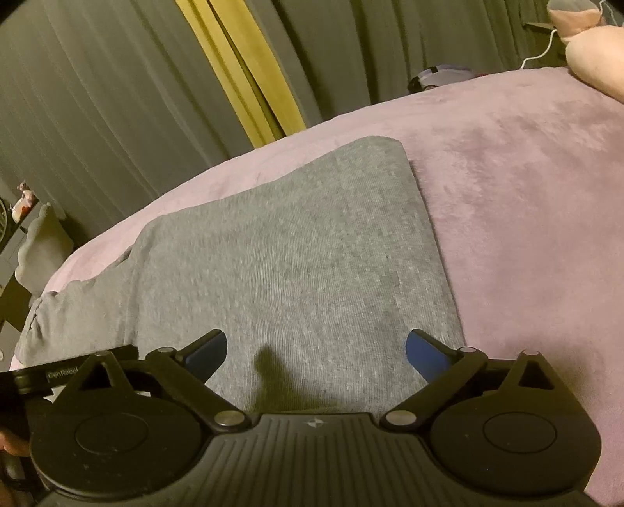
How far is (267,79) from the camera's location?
3.125ft

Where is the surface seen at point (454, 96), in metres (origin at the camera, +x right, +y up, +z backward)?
(0.206, 0.241, -0.340)

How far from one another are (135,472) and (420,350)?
0.104 m

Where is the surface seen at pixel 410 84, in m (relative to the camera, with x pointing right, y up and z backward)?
(0.390, 0.720, -0.978)

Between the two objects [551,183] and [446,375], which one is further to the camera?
[551,183]

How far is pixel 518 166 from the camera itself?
0.204 meters

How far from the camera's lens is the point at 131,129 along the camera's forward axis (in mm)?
1002

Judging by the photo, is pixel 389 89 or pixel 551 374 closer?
pixel 551 374

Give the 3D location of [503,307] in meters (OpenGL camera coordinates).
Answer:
(0.114, -0.028, -0.146)

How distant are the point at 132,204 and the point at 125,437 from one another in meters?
1.583

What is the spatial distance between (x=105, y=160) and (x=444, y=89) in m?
1.435

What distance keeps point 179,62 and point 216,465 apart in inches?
48.72

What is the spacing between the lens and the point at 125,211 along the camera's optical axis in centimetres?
131.8

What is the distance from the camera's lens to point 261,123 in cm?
106.5

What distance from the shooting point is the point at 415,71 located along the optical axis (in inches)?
37.54

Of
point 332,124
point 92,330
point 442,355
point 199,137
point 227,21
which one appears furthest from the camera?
point 199,137

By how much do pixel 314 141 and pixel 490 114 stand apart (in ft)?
0.798

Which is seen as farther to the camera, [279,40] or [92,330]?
[279,40]

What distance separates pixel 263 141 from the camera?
3.650 ft

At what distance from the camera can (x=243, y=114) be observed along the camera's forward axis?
101.8 cm

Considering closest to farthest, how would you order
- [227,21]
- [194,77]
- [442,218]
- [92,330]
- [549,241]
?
[549,241] → [442,218] → [92,330] → [227,21] → [194,77]

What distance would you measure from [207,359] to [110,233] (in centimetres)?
62.3

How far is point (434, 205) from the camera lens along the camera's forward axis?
0.713ft
